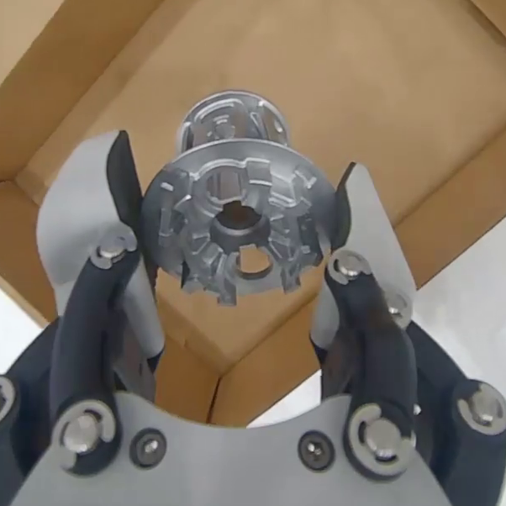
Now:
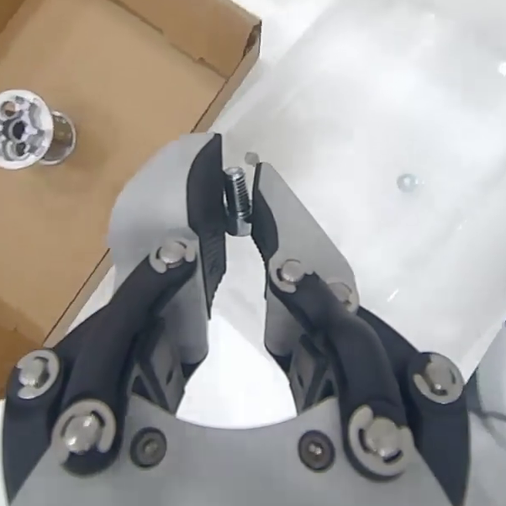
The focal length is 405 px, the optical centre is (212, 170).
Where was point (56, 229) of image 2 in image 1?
hidden
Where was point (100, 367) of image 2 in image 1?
on the gripper
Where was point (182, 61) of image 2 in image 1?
[480, 41]
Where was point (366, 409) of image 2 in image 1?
on the gripper
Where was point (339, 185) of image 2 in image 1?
out of view
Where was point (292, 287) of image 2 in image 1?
on the gripper
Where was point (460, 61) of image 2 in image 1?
out of view
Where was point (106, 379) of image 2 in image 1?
on the gripper
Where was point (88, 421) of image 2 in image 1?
on the gripper
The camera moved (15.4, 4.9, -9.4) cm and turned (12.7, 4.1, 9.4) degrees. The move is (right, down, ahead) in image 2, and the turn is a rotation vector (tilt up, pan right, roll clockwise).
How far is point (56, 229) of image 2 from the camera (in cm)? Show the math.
Same point in image 1: hidden, so can't triangulate
Estimated depth ≈ 34.3 cm
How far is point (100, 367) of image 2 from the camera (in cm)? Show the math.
Same point in image 1: it moves with the camera, so can't triangulate
Estimated depth ≈ 7.0 cm
